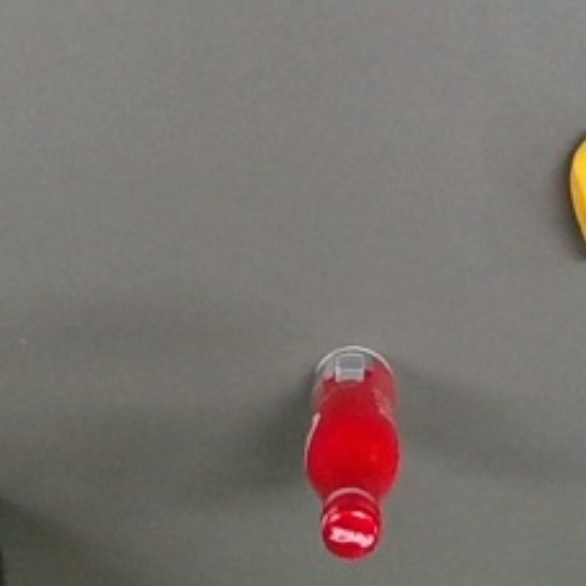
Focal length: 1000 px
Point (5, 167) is 0 mm above the table.
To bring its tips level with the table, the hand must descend 470 mm.
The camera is 609 mm above the table.
